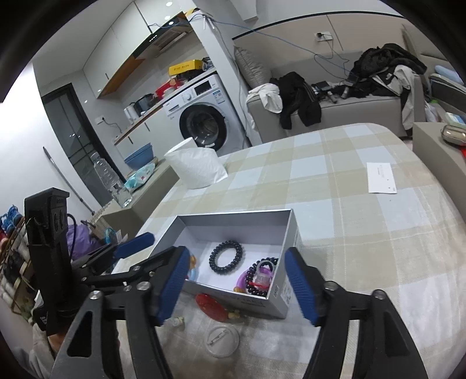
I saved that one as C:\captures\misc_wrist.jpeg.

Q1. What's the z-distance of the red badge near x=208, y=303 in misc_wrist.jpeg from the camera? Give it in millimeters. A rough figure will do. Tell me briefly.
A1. I'd estimate 166 mm.

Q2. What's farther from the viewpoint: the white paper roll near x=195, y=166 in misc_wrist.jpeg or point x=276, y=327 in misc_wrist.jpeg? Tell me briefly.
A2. I'd go with the white paper roll near x=195, y=166 in misc_wrist.jpeg.

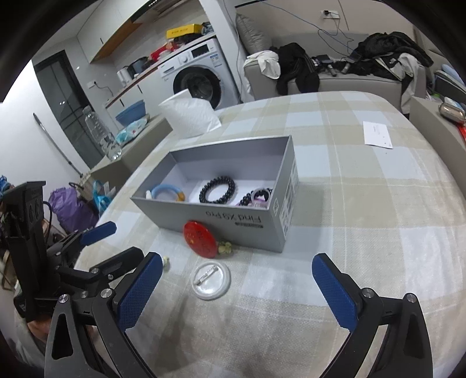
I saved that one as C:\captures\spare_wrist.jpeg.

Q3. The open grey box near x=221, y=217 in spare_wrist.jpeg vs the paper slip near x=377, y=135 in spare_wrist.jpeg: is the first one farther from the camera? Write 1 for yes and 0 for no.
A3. 0

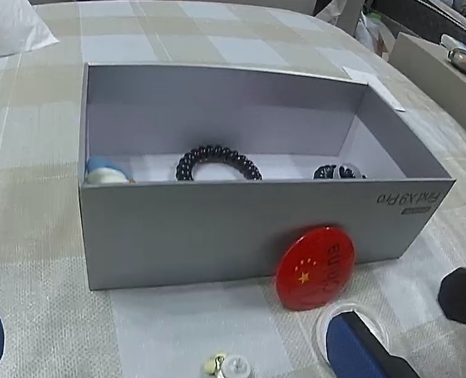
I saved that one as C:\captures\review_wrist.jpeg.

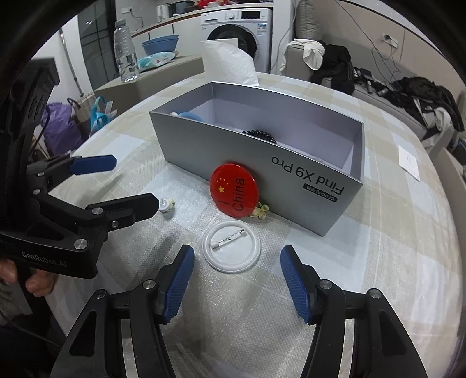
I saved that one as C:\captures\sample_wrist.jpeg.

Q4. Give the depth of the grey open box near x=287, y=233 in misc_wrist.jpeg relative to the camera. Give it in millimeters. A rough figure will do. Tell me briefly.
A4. Around 156 mm.

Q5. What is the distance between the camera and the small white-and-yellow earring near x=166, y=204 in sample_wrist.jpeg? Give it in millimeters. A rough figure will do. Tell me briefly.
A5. Depth: 140 mm.

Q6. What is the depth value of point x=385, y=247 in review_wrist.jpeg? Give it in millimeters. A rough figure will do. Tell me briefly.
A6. Close to 199 mm.

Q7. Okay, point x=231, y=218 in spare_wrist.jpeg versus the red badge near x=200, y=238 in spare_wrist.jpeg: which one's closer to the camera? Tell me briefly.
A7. point x=231, y=218 in spare_wrist.jpeg

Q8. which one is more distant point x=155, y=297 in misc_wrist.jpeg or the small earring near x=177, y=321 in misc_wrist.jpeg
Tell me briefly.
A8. The small earring near x=177, y=321 in misc_wrist.jpeg is the farther one.

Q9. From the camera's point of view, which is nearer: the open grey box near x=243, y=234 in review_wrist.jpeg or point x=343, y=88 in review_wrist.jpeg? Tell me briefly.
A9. The open grey box near x=243, y=234 in review_wrist.jpeg is closest.

